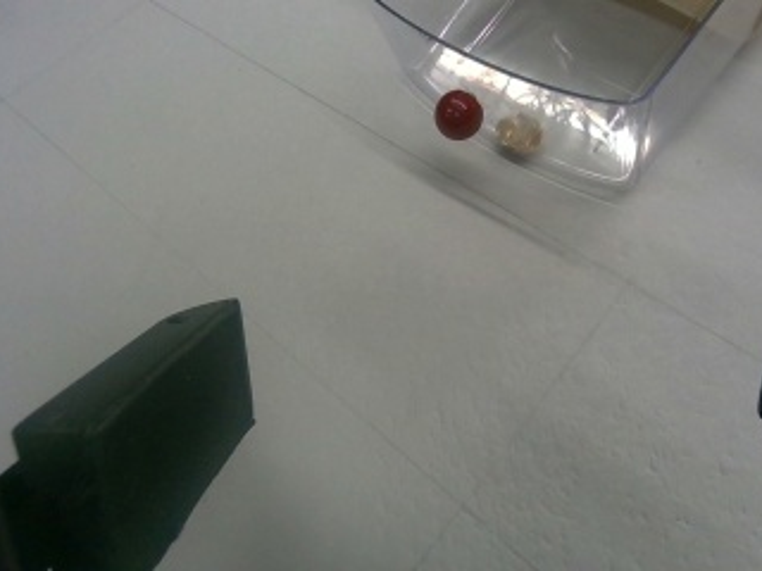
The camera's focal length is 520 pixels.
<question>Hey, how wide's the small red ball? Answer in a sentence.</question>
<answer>The real width of the small red ball is roughly 1.6 cm.</answer>
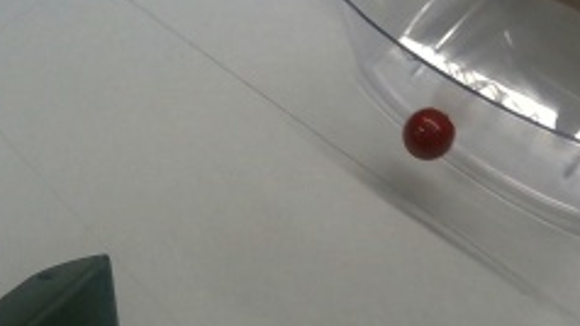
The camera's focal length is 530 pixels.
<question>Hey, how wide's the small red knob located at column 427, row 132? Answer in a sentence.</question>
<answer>The real width of the small red knob located at column 427, row 132 is roughly 1.5 cm.</answer>
